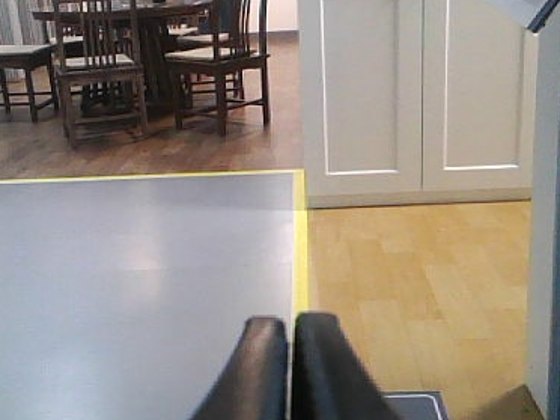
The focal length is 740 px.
The spot at (471, 249) lies at roughly 2.52 m from the camera.
The spot at (440, 399) lies at roughly 1.70 m from the camera.
The spot at (375, 32) lies at roughly 2.67 m from the camera.
The spot at (137, 235) lies at roughly 2.66 m from the camera.
The spot at (446, 190) lies at roughly 2.92 m from the camera.
The spot at (455, 42) lies at roughly 2.70 m from the camera.
From the look of it, the spot at (390, 79) is 2.76 m from the camera.
